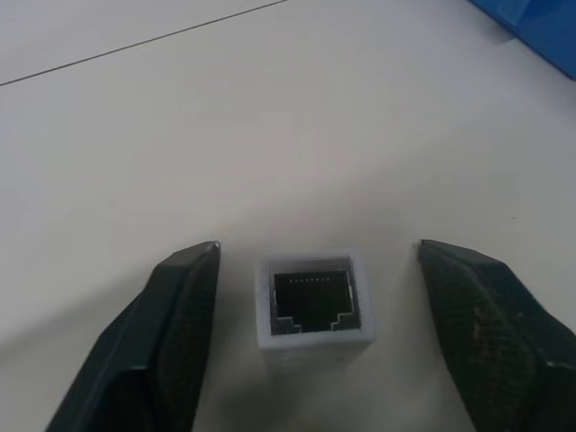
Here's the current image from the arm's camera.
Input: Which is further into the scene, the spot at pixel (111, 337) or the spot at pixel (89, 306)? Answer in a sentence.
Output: Of the pair the spot at pixel (111, 337) and the spot at pixel (89, 306), the one farther out is the spot at pixel (89, 306).
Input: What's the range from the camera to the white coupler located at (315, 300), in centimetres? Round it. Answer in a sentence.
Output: The white coupler located at (315, 300) lies at roughly 8 centimeters from the camera.
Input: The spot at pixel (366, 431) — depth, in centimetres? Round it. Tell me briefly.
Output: The depth of the spot at pixel (366, 431) is 8 centimeters.
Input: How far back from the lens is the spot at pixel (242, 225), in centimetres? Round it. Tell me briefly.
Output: The depth of the spot at pixel (242, 225) is 11 centimeters.
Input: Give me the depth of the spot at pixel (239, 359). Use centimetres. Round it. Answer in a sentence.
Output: From where the picture was taken, the spot at pixel (239, 359) is about 9 centimeters away.
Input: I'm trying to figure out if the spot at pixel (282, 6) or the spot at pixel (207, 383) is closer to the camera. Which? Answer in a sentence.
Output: Out of the spot at pixel (282, 6) and the spot at pixel (207, 383), closest to the camera is the spot at pixel (207, 383).
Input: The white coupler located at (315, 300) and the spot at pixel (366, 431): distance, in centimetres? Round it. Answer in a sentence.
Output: The distance from the white coupler located at (315, 300) to the spot at pixel (366, 431) is 3 centimeters.
